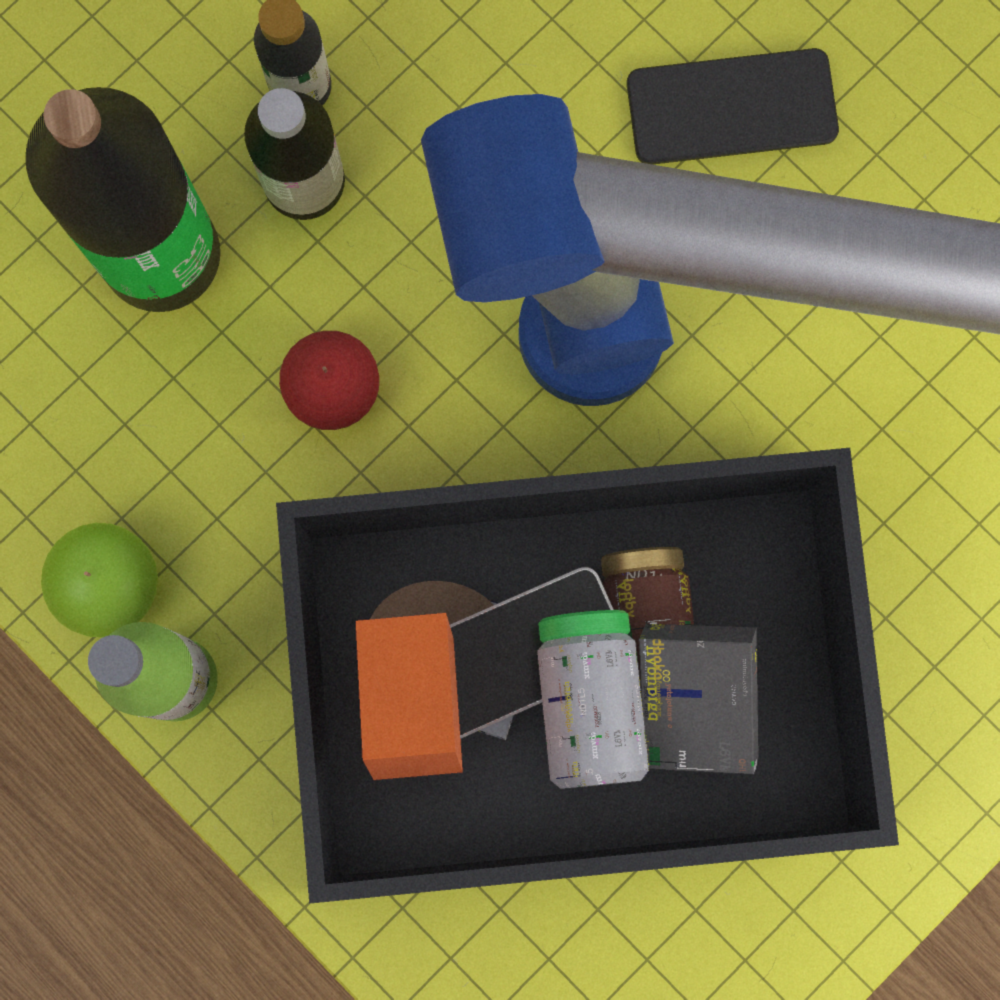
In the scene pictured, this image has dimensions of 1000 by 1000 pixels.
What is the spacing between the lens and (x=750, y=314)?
4.795 feet

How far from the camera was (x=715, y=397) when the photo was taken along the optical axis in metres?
1.45

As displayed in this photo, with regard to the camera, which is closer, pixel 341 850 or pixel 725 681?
pixel 725 681

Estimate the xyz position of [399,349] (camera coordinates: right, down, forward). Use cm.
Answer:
(-7.3, -10.9, 145.8)

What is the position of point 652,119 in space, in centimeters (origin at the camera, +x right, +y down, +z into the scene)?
(11.2, -27.9, 147.3)

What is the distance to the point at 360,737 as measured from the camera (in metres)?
1.42

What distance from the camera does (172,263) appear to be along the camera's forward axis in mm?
1359

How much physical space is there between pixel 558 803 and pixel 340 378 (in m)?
0.33

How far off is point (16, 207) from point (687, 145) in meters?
0.49

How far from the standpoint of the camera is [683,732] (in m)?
1.32

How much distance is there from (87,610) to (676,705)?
403mm

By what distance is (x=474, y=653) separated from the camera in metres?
1.34

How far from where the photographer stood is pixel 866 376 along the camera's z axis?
4.774 feet

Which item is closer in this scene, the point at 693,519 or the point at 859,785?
the point at 859,785

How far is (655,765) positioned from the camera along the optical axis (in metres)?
1.34

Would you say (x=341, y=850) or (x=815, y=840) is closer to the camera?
(x=815, y=840)

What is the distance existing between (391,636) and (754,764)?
25.5 cm

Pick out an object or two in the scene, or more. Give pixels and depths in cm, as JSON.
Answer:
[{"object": "block", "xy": [408, 696], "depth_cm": 127.2}, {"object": "phone", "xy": [732, 106], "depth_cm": 147.4}]
